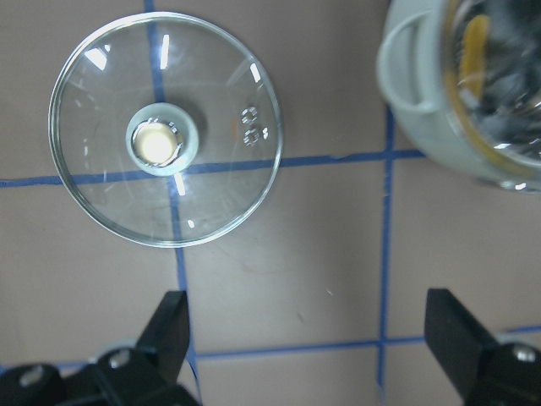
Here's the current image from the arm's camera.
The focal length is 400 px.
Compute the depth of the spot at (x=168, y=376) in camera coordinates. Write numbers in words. Twelve centimetres
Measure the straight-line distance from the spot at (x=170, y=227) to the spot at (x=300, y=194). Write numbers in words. Fifteen centimetres
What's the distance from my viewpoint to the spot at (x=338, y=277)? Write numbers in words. Forty-seven centimetres
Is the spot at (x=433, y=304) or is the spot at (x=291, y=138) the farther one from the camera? The spot at (x=291, y=138)
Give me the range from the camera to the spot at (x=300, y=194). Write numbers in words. Forty-three centimetres
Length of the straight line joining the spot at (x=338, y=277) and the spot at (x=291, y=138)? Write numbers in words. Seventeen centimetres
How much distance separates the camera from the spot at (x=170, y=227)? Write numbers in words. Forty-three centimetres
